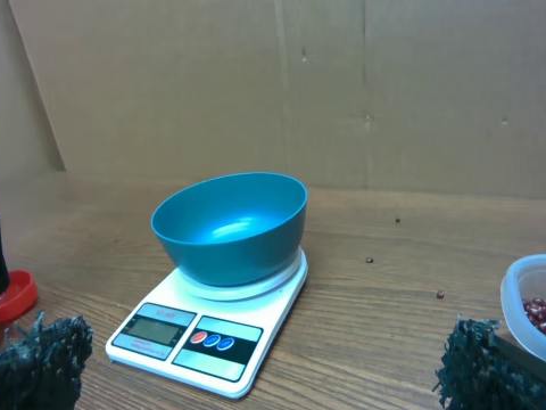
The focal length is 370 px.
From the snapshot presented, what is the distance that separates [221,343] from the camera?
0.33 m

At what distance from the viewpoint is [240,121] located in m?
0.69

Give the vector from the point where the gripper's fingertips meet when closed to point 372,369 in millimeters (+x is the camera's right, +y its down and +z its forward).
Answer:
(84, 103, 213)

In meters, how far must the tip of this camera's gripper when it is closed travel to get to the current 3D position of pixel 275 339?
0.27

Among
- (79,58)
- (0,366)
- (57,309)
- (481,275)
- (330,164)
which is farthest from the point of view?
(79,58)

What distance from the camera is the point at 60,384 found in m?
0.08

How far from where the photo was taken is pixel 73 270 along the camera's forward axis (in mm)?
517

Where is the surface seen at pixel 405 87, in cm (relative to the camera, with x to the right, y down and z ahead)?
(19.7, -17.5, 54.7)

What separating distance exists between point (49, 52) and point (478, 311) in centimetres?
96.2

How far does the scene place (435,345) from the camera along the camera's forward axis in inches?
12.65

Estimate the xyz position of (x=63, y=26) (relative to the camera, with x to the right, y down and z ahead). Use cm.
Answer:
(-44.8, -38.0, 77.8)

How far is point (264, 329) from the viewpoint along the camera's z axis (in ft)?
1.10

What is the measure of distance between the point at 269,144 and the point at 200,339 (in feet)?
1.40

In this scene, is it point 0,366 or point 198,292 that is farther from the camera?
point 198,292

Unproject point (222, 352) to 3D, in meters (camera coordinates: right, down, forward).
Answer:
(-0.044, 0.128, 0.322)

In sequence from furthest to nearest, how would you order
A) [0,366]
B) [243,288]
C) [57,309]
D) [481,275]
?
[57,309] > [481,275] > [243,288] > [0,366]

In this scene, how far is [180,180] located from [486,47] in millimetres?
606

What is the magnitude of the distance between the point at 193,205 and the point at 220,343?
0.18 m

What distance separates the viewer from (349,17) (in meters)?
0.54

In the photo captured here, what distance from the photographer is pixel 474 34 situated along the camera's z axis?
0.48m

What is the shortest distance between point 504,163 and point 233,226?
1.313 ft

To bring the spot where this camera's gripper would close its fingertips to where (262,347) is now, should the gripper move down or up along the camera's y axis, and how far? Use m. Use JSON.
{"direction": "down", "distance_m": 0.089}

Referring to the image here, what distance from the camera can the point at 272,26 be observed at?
59.1cm

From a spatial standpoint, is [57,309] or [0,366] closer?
[0,366]

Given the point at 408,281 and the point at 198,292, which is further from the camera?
the point at 408,281

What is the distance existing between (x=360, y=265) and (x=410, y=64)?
305 mm

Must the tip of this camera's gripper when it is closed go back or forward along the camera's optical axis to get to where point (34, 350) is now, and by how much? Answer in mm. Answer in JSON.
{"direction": "back", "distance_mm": 23}
